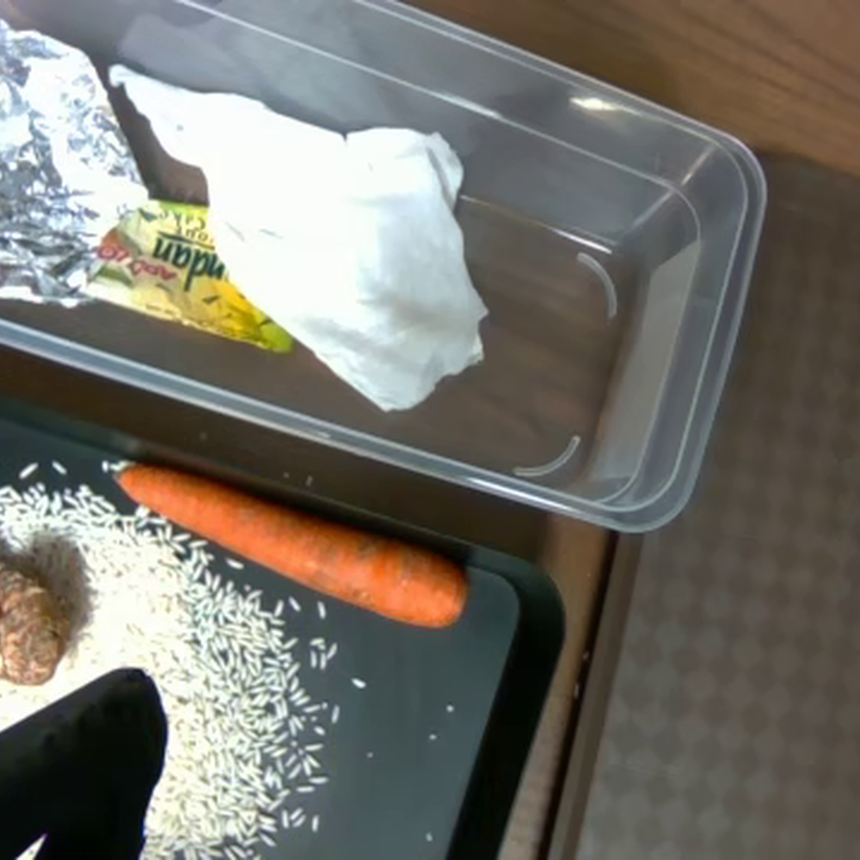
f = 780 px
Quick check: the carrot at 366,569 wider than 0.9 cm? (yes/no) yes
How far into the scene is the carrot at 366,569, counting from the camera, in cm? approx. 28.3 cm
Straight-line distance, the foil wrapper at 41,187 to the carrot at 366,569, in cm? approx. 18.4 cm
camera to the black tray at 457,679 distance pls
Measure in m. approx. 0.309 m
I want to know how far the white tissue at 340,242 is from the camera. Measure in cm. approx. 29.0 cm
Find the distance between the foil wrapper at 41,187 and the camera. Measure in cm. approx. 28.2 cm
